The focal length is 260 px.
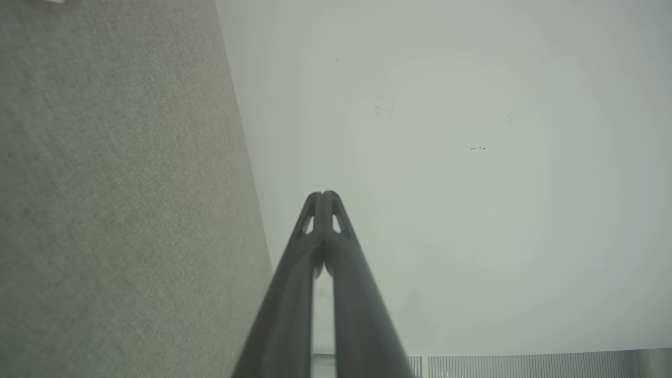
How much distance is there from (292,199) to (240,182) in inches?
14.20

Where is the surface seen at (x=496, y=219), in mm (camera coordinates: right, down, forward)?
(468, 106, 735)

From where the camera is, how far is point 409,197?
0.699m

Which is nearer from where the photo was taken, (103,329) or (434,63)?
(103,329)

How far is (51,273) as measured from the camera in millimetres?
119

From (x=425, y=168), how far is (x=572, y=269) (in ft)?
2.248

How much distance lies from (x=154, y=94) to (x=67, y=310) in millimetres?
145

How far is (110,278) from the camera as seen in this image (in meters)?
0.151

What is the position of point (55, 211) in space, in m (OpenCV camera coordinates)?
(-0.138, 0.014, 0.121)

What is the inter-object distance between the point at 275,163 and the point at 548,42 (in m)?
0.635

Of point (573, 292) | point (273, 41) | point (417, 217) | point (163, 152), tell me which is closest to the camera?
point (163, 152)

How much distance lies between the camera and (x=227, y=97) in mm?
308

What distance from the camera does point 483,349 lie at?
3.261 feet

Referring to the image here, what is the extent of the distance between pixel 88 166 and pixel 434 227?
0.770 meters

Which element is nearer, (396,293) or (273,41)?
(273,41)

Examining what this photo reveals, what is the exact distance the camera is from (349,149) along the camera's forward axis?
621mm

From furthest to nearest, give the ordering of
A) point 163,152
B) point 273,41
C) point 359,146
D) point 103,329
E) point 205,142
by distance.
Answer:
1. point 359,146
2. point 273,41
3. point 205,142
4. point 163,152
5. point 103,329

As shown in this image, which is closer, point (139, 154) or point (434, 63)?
point (139, 154)

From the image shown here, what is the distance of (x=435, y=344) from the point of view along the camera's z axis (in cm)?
101.0

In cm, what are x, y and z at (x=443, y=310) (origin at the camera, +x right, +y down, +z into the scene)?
(41.2, 48.1, 95.9)

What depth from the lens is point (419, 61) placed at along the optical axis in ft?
1.686

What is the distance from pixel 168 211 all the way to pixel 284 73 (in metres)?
0.412

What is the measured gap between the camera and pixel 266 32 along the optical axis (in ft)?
1.602
